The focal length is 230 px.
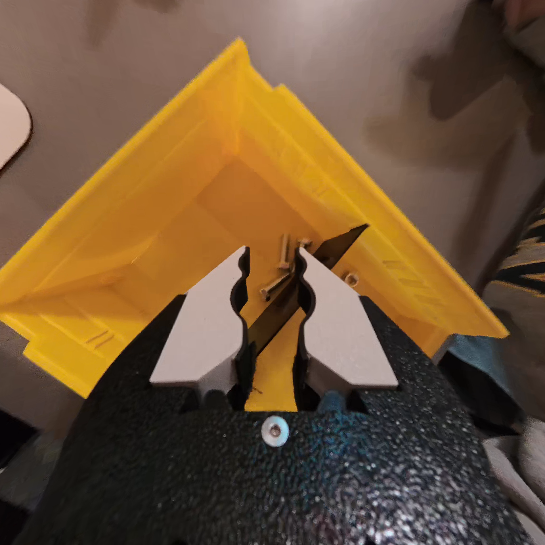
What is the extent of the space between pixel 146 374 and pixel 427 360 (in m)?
0.083

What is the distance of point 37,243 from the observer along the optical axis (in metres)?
0.121

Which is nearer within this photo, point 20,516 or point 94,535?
point 94,535

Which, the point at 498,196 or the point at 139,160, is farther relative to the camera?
the point at 498,196

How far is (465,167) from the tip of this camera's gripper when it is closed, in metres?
0.296

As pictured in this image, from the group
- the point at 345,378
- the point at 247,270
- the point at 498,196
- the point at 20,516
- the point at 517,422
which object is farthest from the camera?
the point at 517,422

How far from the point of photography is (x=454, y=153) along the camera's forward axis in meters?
0.280

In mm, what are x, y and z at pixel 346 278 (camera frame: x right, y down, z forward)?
(82, 6, 252)

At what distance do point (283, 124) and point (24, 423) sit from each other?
1.334 ft

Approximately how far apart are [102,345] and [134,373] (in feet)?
0.411

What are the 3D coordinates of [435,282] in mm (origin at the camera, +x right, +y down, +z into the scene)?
(132, 8, 185)

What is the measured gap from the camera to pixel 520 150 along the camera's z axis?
0.295 m

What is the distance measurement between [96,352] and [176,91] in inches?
9.57

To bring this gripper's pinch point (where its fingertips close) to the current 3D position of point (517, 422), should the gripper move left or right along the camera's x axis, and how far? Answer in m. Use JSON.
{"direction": "right", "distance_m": 0.582}

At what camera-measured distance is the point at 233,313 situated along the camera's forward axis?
8.5 centimetres

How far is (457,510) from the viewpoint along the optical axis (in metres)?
0.040

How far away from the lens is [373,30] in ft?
0.836

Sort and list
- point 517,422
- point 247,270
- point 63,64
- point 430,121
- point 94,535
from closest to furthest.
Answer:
point 94,535 < point 247,270 < point 63,64 < point 430,121 < point 517,422

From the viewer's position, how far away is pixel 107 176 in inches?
4.97

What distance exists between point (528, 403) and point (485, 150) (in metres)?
0.308

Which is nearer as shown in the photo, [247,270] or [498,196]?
[247,270]

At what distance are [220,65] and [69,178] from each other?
0.590 feet

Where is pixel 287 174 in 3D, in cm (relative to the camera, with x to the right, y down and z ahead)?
(1.4, -8.8, 20.5)

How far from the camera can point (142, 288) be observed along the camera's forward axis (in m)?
0.224

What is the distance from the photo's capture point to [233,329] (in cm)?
7.8

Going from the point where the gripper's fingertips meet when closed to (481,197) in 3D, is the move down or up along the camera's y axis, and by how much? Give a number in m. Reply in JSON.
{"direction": "up", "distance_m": 0.079}

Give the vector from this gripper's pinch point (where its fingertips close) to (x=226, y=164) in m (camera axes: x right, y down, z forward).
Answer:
(-0.047, -0.095, 0.082)
